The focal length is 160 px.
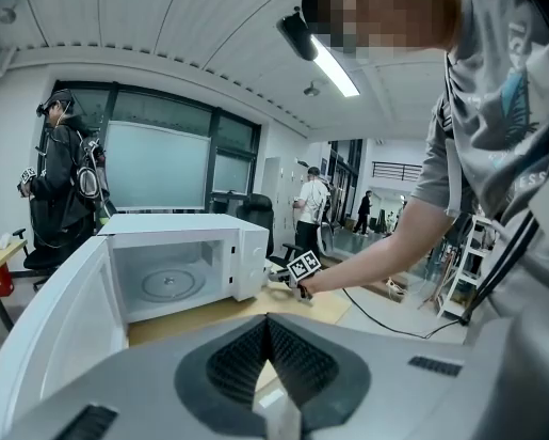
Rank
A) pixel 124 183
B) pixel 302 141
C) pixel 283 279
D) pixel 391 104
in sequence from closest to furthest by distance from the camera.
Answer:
1. pixel 283 279
2. pixel 124 183
3. pixel 391 104
4. pixel 302 141

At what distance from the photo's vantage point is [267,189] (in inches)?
112.46

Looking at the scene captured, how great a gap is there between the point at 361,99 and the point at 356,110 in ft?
1.298

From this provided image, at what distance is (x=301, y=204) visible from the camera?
7.817 feet

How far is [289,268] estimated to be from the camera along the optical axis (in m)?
0.480

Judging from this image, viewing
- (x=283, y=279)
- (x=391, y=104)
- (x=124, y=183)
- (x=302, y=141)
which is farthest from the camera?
(x=302, y=141)

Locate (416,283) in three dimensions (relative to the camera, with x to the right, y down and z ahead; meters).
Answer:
(2.367, 0.998, 2.058)

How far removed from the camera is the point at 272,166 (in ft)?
9.080

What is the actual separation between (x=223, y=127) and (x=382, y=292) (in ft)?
12.322

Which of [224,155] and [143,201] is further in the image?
[224,155]

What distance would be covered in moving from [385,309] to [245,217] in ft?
6.349

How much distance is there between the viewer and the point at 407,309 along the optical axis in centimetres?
153.1

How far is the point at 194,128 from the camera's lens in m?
2.416

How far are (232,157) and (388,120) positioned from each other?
9.894 feet

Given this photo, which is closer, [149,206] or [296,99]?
[149,206]

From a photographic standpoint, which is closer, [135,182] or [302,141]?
[135,182]

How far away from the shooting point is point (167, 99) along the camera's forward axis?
1962 millimetres

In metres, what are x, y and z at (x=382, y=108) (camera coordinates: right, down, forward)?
(1.763, -1.864, 2.127)

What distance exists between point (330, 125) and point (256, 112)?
1781 millimetres

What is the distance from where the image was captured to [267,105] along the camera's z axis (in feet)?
9.177

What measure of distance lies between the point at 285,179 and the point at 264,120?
1295 millimetres

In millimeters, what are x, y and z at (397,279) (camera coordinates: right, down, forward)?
(1961, 902, 2115)

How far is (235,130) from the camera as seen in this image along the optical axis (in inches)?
115.96
